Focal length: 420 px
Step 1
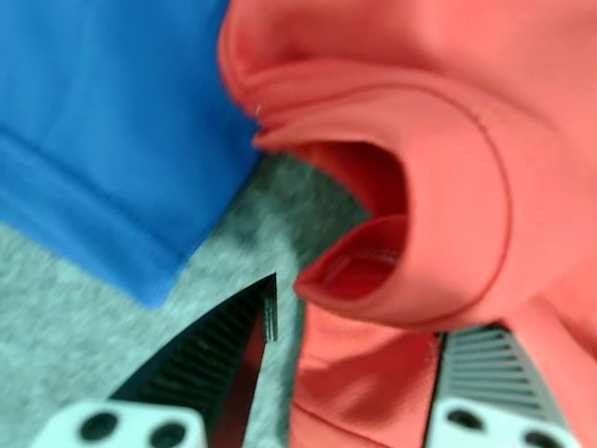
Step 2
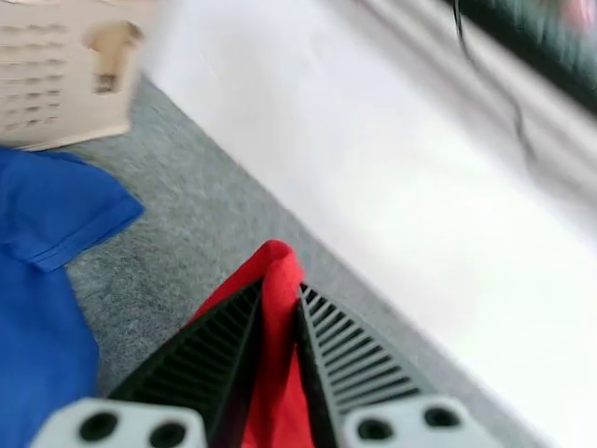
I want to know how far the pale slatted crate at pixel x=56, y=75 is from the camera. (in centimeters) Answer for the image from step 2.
34.8
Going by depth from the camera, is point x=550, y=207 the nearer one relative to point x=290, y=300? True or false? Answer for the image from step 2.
false
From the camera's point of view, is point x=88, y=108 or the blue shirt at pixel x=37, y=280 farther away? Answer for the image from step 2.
point x=88, y=108
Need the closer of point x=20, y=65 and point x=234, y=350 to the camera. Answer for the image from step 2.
point x=234, y=350
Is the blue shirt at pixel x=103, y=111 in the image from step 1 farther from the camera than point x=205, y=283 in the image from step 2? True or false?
false
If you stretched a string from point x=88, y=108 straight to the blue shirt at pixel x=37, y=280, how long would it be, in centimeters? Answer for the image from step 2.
16.9
